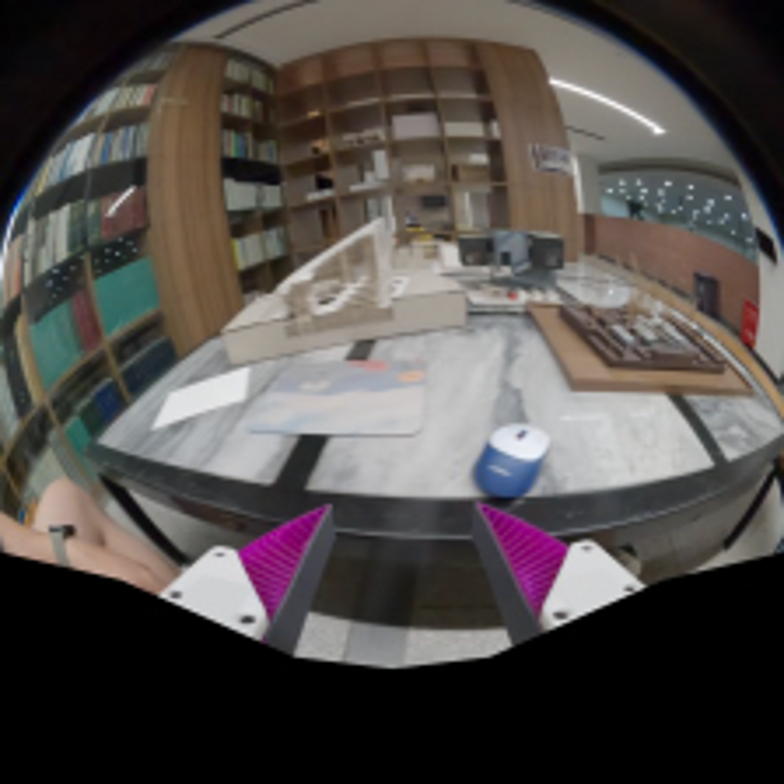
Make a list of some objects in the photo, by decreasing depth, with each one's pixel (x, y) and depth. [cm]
1. wooden bookshelf: [253, 222]; 235.7 cm
2. white architectural model: [348, 292]; 63.9 cm
3. white paper sheet: [225, 390]; 52.4 cm
4. pastel mouse pad: [365, 397]; 45.1 cm
5. brown wooden board: [586, 372]; 42.7 cm
6. blue and white mouse: [512, 456]; 26.4 cm

